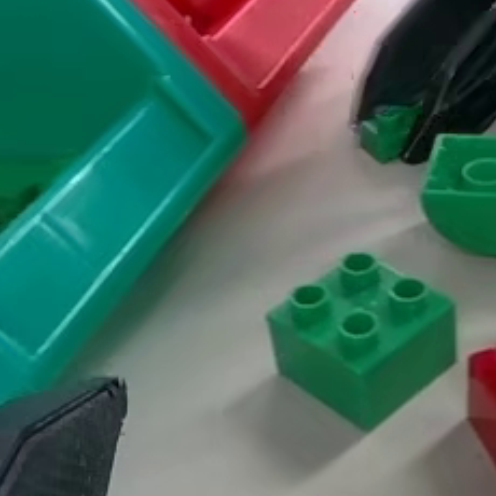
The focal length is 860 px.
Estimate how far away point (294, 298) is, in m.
0.202
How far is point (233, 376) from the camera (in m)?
0.220
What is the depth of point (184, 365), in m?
0.225
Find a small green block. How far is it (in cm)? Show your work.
Pixel: (361, 335)
Endpoints: (303, 385), (424, 284)
Size in pixels = sqrt((424 - 303)**2 + (385 - 284)**2) = 158 px
Actual size ~ 3.8 cm
Depth = focal length * actual size / size in pixels = 860 * 3.8 / 158 = 20.7 cm
